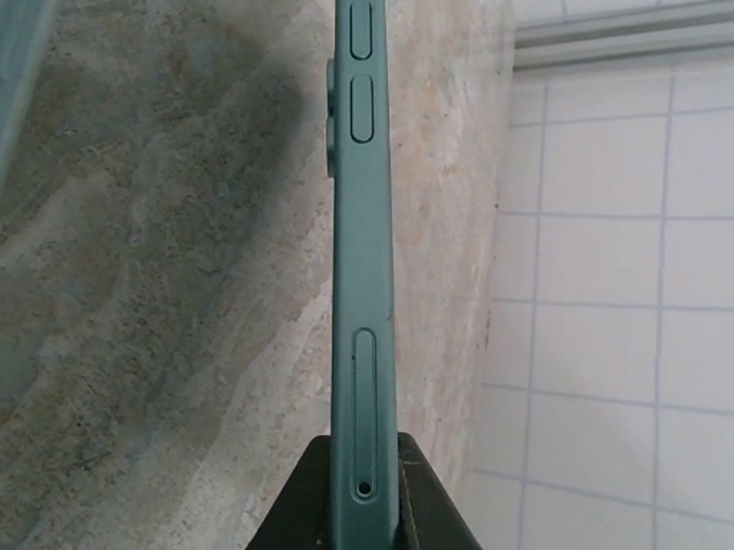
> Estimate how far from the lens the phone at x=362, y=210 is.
82 mm
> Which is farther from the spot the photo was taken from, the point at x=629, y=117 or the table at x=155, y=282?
The point at x=629, y=117
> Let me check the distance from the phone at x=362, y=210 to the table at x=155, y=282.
50 mm
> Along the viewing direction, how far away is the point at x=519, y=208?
485 mm
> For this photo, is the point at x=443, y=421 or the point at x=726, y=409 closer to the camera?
The point at x=443, y=421
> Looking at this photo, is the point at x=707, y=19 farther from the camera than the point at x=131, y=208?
Yep
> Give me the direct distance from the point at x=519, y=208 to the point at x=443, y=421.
248 mm
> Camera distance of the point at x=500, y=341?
459 mm
